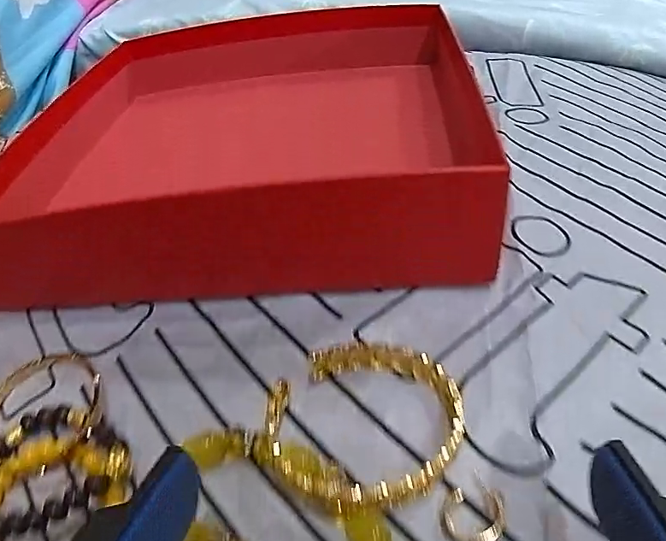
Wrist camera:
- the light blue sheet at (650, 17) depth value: 37.5 centimeters
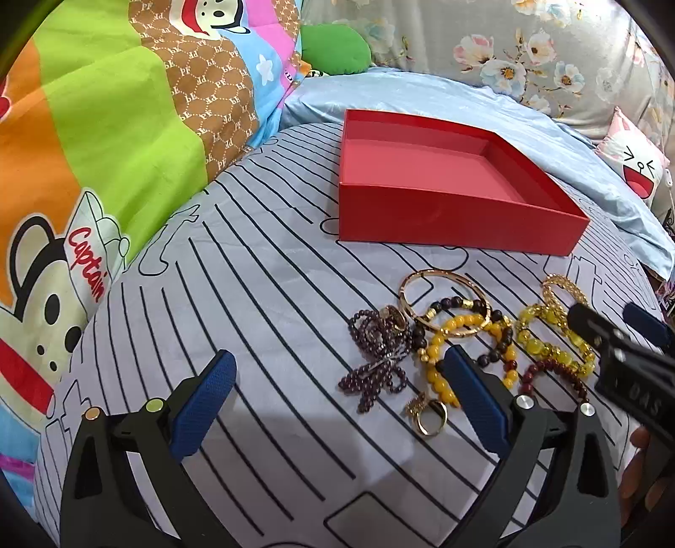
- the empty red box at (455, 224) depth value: 17.5 centimeters
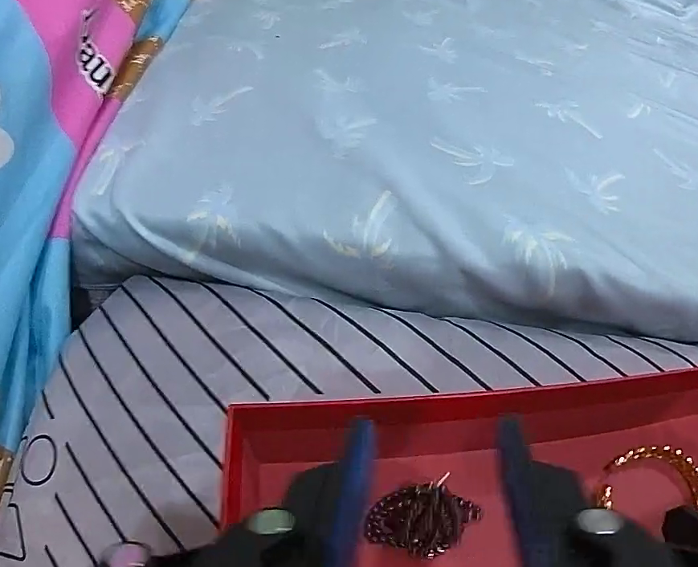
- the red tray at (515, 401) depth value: 16.8 centimeters
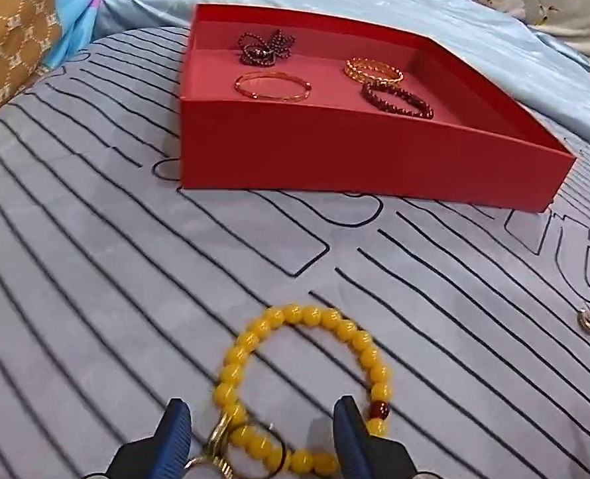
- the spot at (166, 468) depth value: 8.0 centimeters
